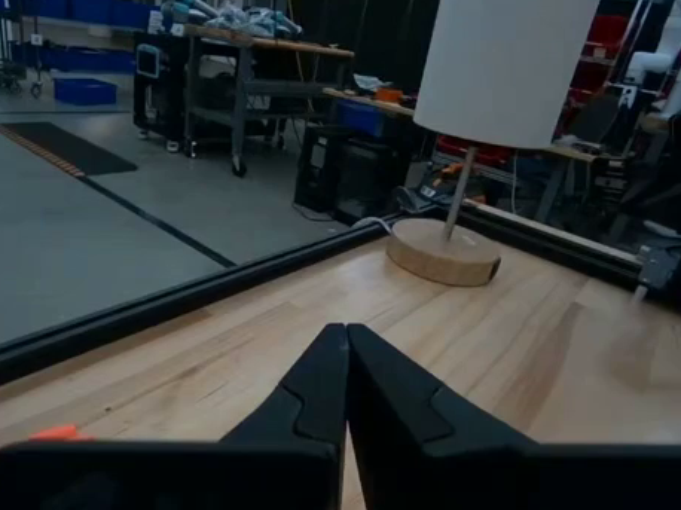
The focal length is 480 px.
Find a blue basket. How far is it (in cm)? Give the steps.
Location: (85, 91)
Opposite edges: (55, 92), (115, 92)
Apparent size = 115 − 55 = 60 px
True size ≈ 56.6 cm
Distance = focal length × true size / apparent size = 480 × 56.6 / 60 = 452.8 cm
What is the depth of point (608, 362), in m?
0.465
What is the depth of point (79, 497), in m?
0.035
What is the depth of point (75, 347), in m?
0.355
